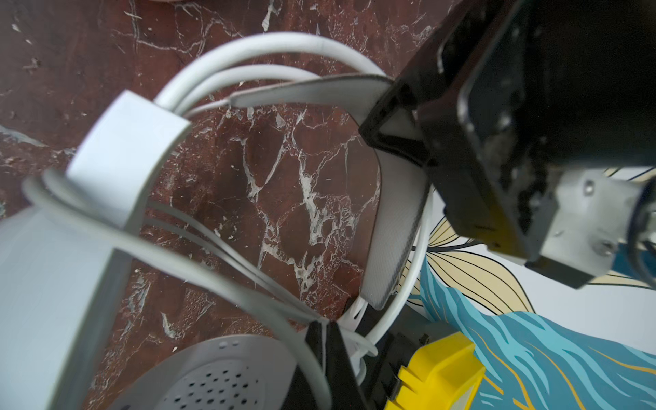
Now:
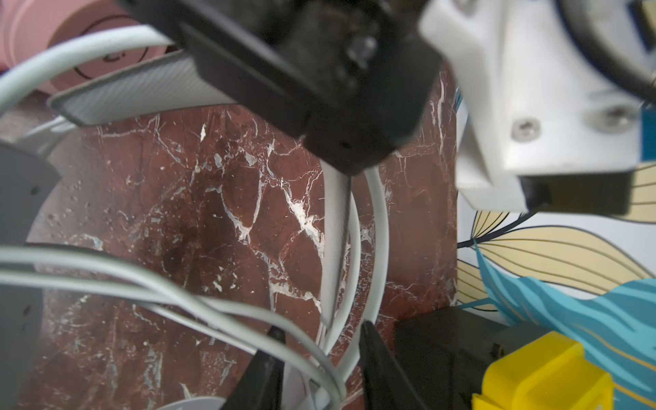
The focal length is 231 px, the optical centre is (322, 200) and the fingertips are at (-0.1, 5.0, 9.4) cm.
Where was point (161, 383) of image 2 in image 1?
[143, 309]
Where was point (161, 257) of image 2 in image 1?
[171, 192]
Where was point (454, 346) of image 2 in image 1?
[394, 328]
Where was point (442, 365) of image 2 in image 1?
[382, 339]
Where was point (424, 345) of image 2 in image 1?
[370, 322]
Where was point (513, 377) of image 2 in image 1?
[432, 359]
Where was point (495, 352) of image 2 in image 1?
[424, 339]
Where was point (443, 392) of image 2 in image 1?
[375, 359]
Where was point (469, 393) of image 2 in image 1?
[398, 364]
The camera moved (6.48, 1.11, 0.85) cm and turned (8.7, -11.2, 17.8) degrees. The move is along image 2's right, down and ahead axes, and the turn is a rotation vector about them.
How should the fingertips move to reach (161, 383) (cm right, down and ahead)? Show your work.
Same point in image 1: (143, 309)
Lens distortion: small
With the camera's turn undone = (143, 309) rotated by (-8.7, 11.2, -17.8) degrees = (237, 384)
Disparity in x = 237 − 161 = 76 px
Pixels from centre = 237 − 322 = -85 px
Depth = (focal length × move right − pixels from centre × move ahead) ÷ disparity = (231 × 6.48 − (-85) × 0.85) ÷ 76 = (1496.88 − (-72.25)) ÷ 76 = 1569.13 ÷ 76 = 20.6 cm
Right of the camera ≈ -14.3 cm
Down from the camera ≈ 15.3 cm
From the fingertips = (right, down, depth) − fingertips = (-14.3, 15.3, 20.6) − (-0.1, 5.0, 9.4) = (-14.2, 10.3, 11.2) cm
Would closing now pinch that exact spot? no
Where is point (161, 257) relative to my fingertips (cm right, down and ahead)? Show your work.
Same point in image 1: (171, 192)
Lens distortion: small
With the camera's turn undone = (171, 192) rotated by (-8.7, 11.2, -17.8) degrees = (235, 262)
Disparity in x = 235 − 161 = 74 px
Pixels from centre = 235 − 322 = -87 px
Depth = (focal length × move right − pixels from centre × move ahead) ÷ disparity = (231 × 6.48 − (-87) × 0.85) ÷ 74 = (1496.88 − (-73.95)) ÷ 74 = 1570.83 ÷ 74 = 21.2 cm
Right of the camera ≈ -14.7 cm
Down from the camera ≈ 4.9 cm
From the fingertips = (right, down, depth) − fingertips = (-14.7, 4.9, 21.2) − (-0.1, 5.0, 9.4) = (-14.6, -0.1, 11.8) cm
Would closing now pinch that exact spot? no
